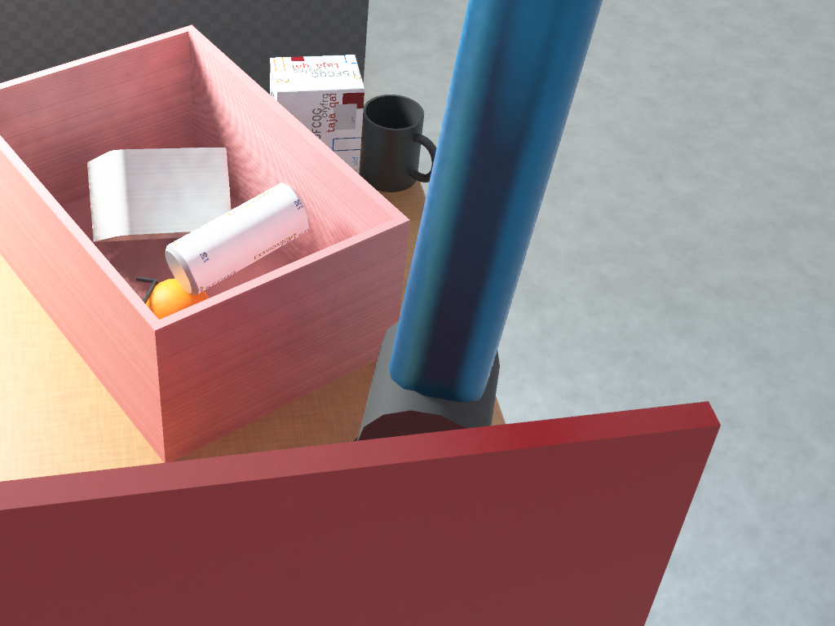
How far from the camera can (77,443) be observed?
3.767 ft

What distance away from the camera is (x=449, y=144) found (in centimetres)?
84.7

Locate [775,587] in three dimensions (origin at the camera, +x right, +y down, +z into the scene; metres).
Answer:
(0.614, 0.471, 2.184)

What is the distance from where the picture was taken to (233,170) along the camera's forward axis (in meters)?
1.387

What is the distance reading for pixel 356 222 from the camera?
121.2 cm

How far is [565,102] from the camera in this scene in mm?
814

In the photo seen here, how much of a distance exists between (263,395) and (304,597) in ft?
1.245

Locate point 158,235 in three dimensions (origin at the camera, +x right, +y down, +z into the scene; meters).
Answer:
(-0.259, -0.077, 1.274)

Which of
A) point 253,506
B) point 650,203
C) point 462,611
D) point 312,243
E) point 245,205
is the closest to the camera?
point 253,506

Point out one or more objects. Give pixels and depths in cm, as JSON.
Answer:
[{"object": "can", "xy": [237, 238], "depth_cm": 117.6}, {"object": "mug", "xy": [393, 147], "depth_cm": 140.4}]

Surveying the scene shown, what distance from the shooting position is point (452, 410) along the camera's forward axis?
99.0 centimetres

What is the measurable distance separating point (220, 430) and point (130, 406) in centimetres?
8.4

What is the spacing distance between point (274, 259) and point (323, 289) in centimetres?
22.7

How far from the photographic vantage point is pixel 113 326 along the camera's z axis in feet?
3.624

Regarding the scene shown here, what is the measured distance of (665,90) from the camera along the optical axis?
3271 millimetres

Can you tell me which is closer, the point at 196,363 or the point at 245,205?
the point at 196,363

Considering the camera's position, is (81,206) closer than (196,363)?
No

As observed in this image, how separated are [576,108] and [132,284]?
205.7 centimetres
